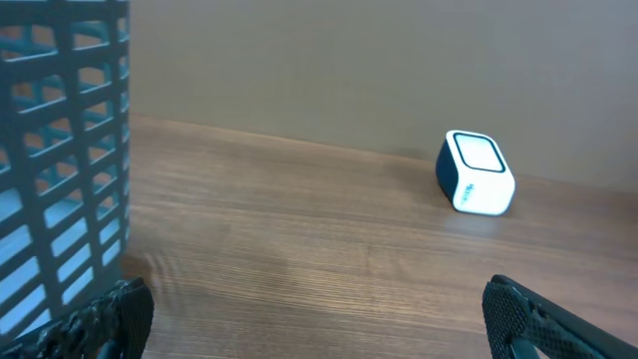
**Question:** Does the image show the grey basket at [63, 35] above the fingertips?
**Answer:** yes

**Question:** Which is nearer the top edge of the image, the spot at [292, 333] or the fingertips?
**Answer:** the fingertips

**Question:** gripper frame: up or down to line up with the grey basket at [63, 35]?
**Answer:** up

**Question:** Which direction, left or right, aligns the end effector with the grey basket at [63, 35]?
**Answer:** left

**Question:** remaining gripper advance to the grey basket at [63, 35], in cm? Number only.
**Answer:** 9.6

